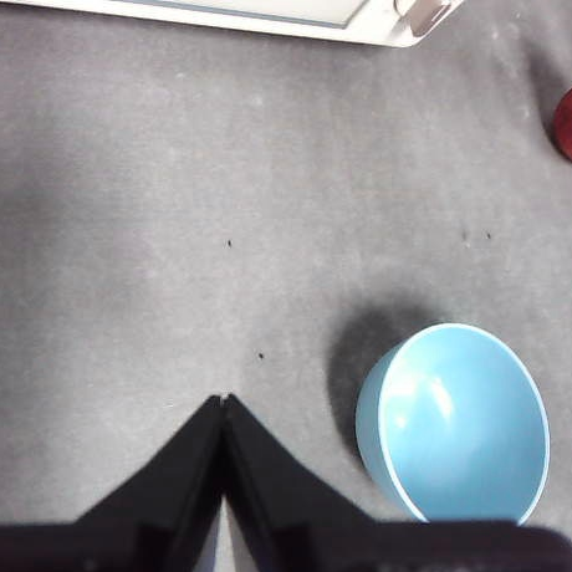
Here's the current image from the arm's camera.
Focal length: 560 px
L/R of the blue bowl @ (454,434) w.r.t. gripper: right
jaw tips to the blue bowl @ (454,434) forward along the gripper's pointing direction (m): 0.211
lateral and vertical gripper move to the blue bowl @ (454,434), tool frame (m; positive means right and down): [0.151, 0.142]
